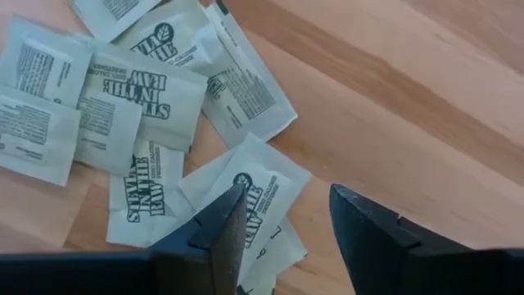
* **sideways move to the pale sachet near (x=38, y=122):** 0.11 metres to the left
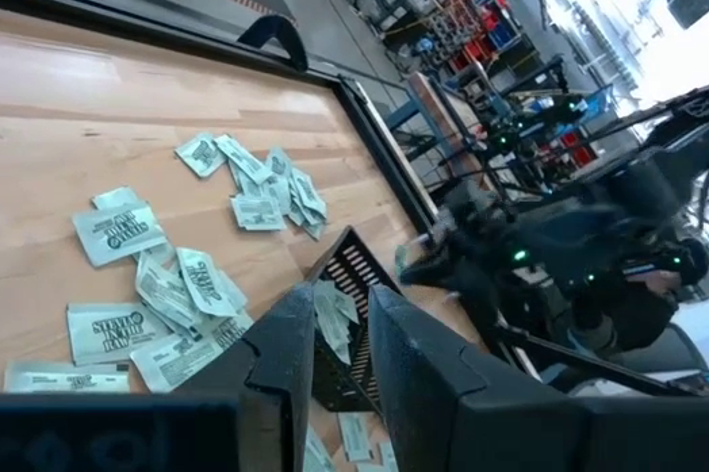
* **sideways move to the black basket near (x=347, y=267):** 0.03 metres to the right
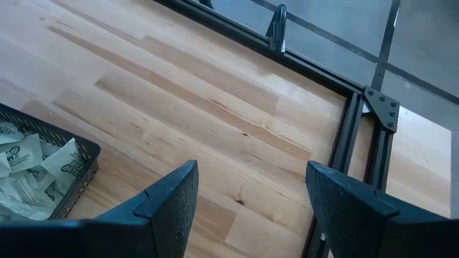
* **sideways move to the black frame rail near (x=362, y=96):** 0.19 metres to the right
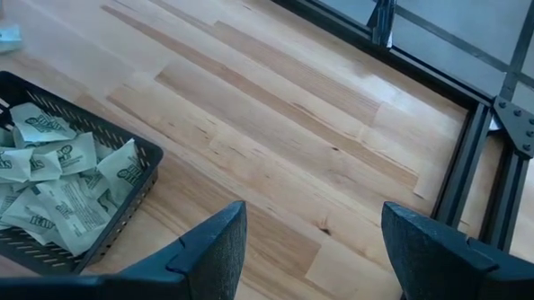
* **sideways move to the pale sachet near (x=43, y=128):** 0.22 metres to the left
